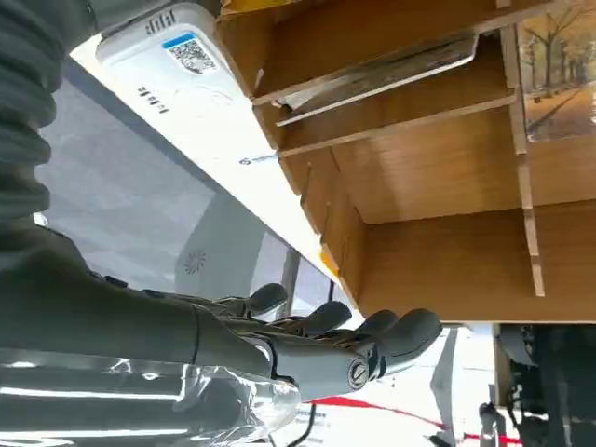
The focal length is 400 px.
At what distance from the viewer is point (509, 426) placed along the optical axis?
168.9cm

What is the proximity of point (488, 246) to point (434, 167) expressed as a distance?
50 millimetres

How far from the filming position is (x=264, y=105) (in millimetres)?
172

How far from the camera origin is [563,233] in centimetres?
18.9

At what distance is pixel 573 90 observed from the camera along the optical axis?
0.523ft

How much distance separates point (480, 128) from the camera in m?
0.181

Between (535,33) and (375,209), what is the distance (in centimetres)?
11.9

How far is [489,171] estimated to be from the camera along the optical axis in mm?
196

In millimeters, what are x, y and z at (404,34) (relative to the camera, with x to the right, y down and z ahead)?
(36, -64, 136)

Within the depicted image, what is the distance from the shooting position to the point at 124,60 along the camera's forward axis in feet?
0.746

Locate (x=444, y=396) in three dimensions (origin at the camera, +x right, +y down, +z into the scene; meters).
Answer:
(1.186, 1.398, 3.177)

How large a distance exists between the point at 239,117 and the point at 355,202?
9.0 cm

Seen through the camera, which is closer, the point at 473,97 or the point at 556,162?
the point at 473,97

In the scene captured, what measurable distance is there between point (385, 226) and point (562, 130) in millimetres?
105

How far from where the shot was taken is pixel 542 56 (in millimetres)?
156

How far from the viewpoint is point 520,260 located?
194 mm

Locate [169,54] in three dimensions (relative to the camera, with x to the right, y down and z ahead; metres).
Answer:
(-0.068, -0.090, 0.218)

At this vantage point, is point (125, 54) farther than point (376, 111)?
Yes

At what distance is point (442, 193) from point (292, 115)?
9.4 centimetres

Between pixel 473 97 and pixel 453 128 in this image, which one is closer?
pixel 473 97

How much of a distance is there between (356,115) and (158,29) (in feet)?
0.379
